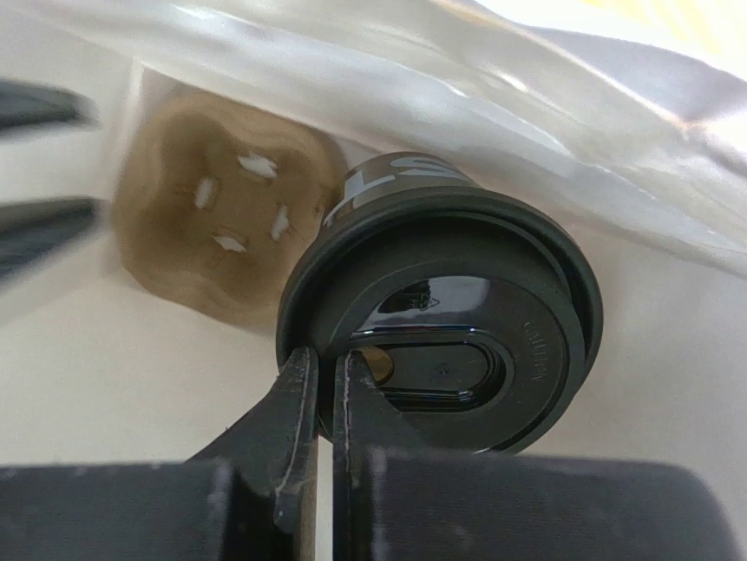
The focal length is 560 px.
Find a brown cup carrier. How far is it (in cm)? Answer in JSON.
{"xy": [229, 182], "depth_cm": 31.4}
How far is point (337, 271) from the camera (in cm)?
14.2
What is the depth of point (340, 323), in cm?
13.5
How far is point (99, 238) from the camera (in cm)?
32.9
